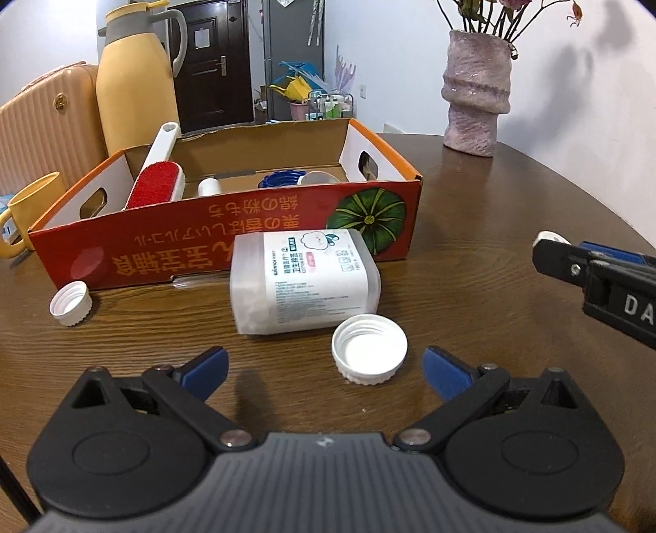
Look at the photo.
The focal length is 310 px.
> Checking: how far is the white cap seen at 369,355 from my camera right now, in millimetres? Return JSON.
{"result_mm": 159}
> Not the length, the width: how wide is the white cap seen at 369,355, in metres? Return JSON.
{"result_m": 0.041}
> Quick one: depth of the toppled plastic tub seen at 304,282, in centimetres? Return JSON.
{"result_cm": 16.3}
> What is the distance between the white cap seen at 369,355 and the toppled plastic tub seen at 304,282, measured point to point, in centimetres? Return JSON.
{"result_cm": 5.2}
